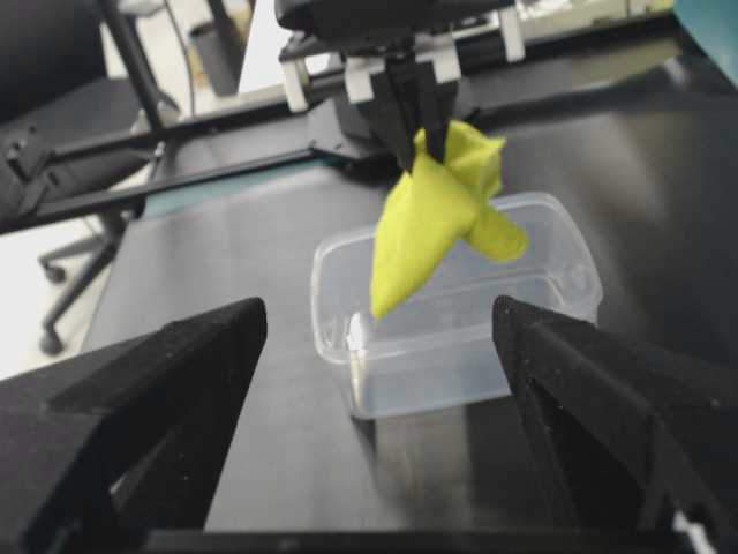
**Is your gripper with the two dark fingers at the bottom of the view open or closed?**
My gripper is open, with its two fingers spread apart.

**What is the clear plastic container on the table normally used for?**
It is normally used for storing or holding things.

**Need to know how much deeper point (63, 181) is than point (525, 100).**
It's 206 millimetres deeper.

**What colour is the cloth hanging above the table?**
The cloth is yellow.

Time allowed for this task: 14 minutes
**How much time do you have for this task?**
14 minutes

